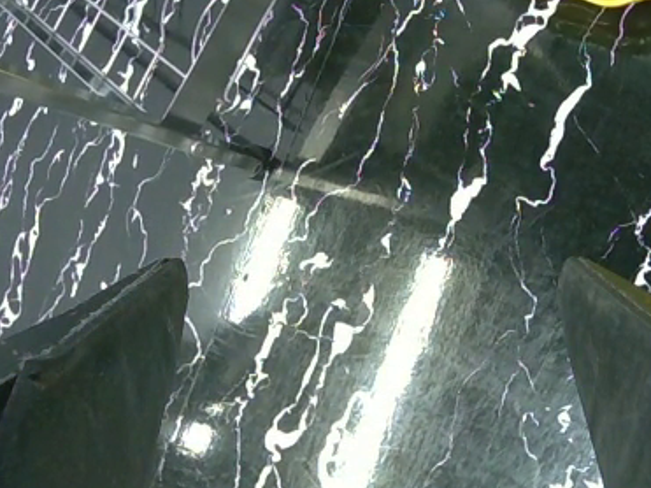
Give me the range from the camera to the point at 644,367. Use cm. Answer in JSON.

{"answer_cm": 10.1}

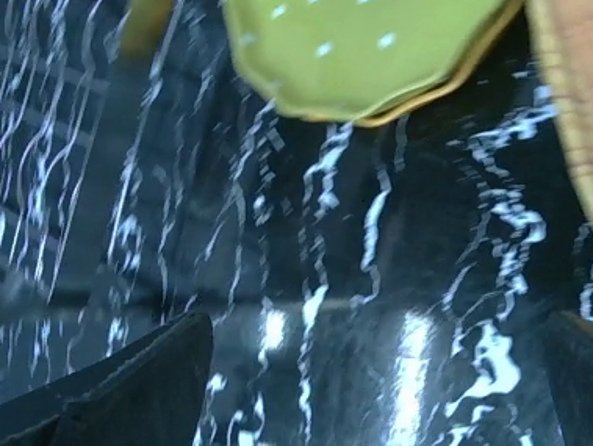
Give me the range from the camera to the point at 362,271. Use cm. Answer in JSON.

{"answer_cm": 37.8}

